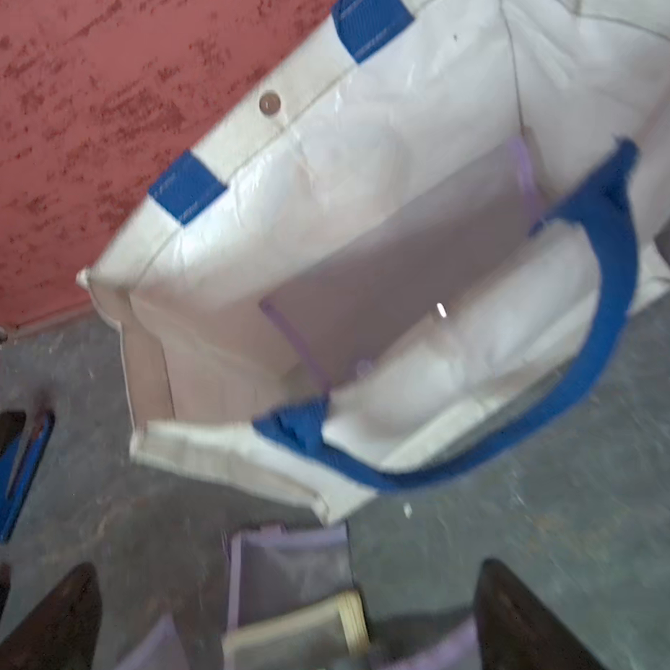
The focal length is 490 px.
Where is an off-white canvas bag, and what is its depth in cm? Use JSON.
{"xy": [419, 141], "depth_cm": 33.9}
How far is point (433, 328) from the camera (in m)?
0.197
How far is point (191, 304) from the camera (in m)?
0.362
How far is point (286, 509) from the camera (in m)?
0.438
